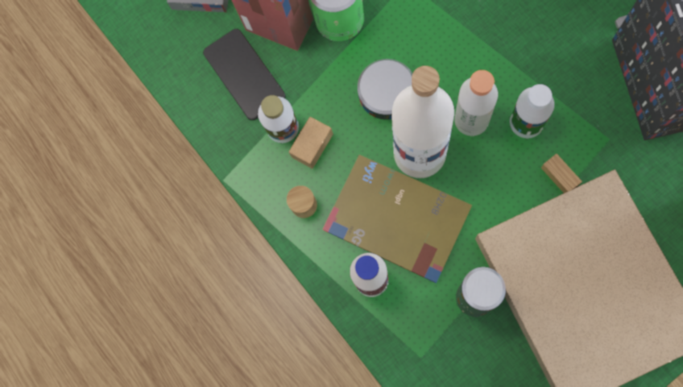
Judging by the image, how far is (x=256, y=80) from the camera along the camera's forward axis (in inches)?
46.78

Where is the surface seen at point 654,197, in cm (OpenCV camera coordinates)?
(44.2, 0.6, 111.2)

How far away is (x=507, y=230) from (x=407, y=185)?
0.515 ft

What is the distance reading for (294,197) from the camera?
3.638 ft

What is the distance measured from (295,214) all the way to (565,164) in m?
0.391

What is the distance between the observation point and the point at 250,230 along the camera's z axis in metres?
1.851

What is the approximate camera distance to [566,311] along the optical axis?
105.0 centimetres

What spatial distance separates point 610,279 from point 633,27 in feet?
1.127

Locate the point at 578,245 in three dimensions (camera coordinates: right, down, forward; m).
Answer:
(0.322, 0.071, 1.068)

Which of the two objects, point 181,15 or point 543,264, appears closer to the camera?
point 543,264

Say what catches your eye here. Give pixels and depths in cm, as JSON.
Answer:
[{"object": "bottle", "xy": [476, 103], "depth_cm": 103.2}]

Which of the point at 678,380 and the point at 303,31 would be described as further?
the point at 678,380

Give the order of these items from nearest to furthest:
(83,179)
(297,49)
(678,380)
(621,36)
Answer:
(621,36) → (297,49) → (678,380) → (83,179)

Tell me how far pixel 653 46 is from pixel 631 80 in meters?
0.107

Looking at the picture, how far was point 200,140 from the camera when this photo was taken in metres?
1.183

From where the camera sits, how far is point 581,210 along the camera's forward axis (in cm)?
107.8

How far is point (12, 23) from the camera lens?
2.018 meters

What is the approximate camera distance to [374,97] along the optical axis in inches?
44.84
